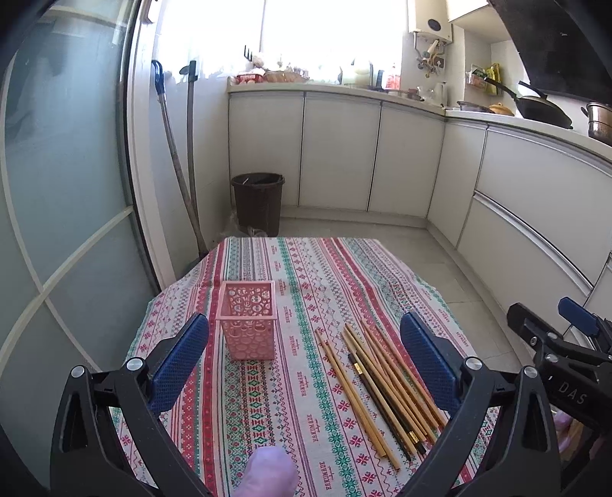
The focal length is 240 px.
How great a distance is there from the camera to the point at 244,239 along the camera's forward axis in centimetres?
64.7

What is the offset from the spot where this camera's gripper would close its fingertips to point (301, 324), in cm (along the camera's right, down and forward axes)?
(-0.7, 9.8, 27.2)

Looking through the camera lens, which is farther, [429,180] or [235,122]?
[429,180]

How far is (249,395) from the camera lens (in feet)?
0.906

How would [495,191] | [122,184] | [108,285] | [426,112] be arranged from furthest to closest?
[426,112] > [495,191] > [122,184] > [108,285]

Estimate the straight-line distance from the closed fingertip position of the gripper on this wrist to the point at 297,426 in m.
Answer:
0.224

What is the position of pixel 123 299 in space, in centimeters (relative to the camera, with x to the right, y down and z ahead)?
(-34.1, 9.3, 33.6)

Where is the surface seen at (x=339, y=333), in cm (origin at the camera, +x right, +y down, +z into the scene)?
(5.9, 14.5, 38.9)

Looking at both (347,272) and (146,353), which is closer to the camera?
(146,353)

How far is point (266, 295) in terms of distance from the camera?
13.84 inches

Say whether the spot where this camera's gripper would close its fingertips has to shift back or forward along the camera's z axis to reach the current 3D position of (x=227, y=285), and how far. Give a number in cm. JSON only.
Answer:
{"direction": "forward", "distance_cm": 20.3}

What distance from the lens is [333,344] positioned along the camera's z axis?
36.8cm

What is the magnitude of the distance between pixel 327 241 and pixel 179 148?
58.7 centimetres

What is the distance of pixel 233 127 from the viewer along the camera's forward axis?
111.2 centimetres

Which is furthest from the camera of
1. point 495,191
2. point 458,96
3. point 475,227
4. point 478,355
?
point 458,96

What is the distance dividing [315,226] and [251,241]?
742mm

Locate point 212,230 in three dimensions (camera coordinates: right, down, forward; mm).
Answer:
(-437, -90, 1036)

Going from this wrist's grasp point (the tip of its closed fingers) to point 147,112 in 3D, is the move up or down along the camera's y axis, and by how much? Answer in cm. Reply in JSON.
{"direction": "up", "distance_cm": 31.3}

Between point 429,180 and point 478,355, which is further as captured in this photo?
point 429,180

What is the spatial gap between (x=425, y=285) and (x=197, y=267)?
0.575 meters

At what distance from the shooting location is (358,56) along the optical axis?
1125 mm

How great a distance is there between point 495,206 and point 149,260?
3.857ft

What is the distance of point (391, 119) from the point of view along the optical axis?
1.072 metres

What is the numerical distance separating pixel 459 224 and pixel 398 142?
55.1 centimetres

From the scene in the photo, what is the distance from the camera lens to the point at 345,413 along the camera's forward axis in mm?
261

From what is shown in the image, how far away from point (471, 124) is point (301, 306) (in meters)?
1.143

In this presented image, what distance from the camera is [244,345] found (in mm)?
305
